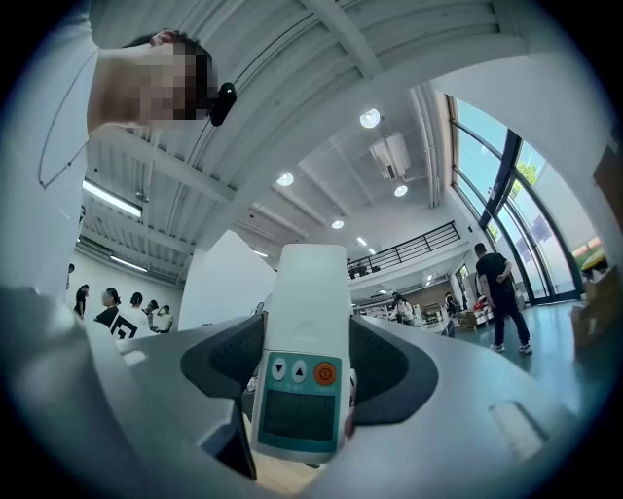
The depth of pixel (408, 123) is 2.96 metres.
From the lens, pixel (250, 146) is about 1.23 metres away.
When pixel (240, 188) and pixel (337, 203) are compared by distance to the camera, the closer is pixel (240, 188).
Pixel (314, 161) has a depth from the camera of 4.59 metres.
From where the picture was taken, pixel (187, 263) is about 2.87 metres away.
